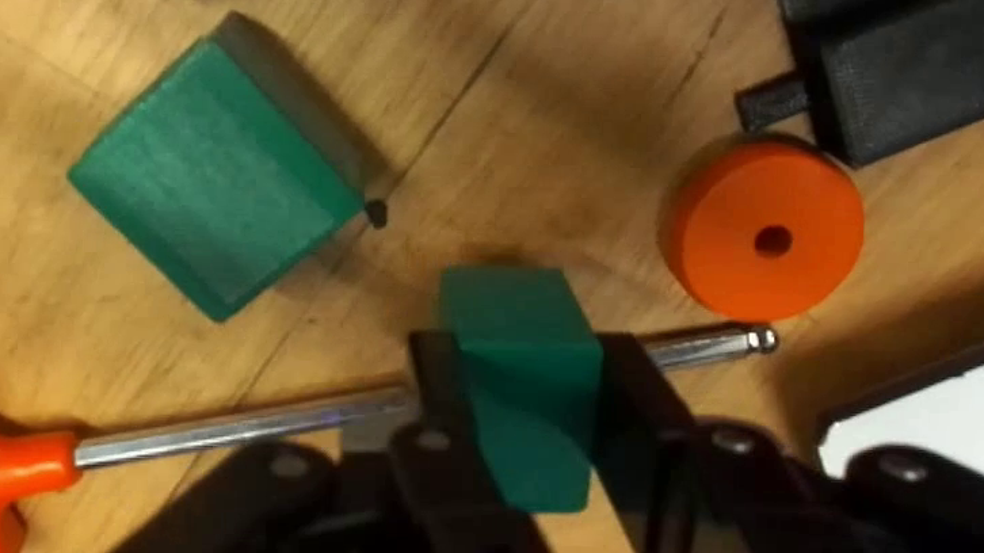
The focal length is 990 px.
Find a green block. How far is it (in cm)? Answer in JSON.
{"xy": [527, 392], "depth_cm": 16.5}
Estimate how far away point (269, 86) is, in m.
0.17
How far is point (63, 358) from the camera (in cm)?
21.8
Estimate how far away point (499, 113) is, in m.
0.20
